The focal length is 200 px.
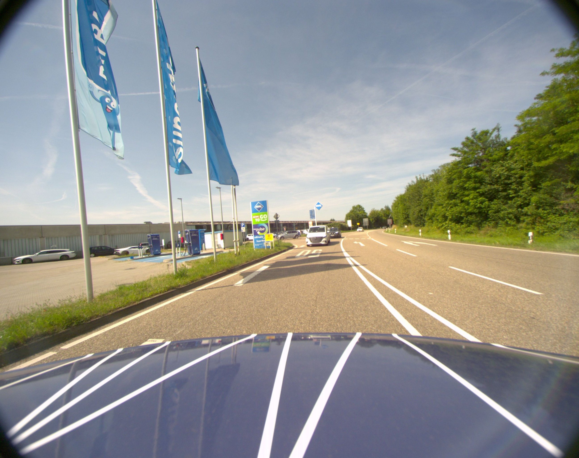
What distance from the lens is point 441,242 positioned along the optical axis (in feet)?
61.6

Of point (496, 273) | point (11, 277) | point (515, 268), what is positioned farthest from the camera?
point (11, 277)

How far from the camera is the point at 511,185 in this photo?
16977 millimetres

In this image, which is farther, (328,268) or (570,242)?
(570,242)

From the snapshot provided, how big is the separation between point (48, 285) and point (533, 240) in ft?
95.1

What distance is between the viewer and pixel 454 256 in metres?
10.8

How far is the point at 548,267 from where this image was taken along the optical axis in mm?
7528

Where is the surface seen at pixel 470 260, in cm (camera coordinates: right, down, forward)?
(829, 134, 937)

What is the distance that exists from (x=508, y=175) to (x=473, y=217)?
15.3 feet

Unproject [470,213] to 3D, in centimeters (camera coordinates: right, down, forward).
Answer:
(1877, -186, 2115)

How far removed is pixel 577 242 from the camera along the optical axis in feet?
36.3

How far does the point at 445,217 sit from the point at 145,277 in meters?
34.8

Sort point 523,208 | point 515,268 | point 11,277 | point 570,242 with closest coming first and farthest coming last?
point 515,268
point 570,242
point 11,277
point 523,208

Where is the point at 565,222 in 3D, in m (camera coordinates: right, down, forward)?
(17.15, -0.56, 12.67)

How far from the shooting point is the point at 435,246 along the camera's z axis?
15.8m

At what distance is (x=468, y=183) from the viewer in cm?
1919

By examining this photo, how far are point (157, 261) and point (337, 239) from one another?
2030cm

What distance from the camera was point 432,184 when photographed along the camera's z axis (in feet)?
105

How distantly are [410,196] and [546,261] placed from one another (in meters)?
32.7

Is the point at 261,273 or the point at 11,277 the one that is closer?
the point at 261,273

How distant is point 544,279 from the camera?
597cm

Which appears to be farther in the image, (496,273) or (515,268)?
(515,268)

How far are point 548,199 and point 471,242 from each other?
4.99m
